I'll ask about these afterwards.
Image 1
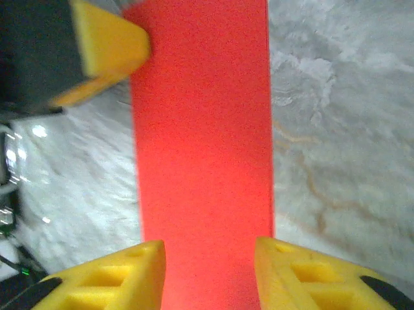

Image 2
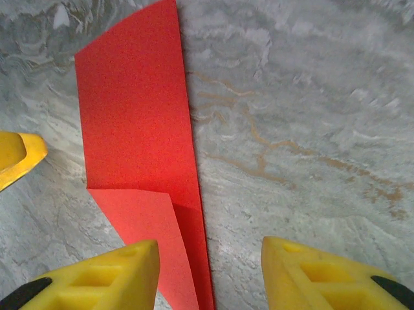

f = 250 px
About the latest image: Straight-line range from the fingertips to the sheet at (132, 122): 0.095 metres.
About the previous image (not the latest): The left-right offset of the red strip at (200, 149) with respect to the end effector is 0.005 metres to the left.
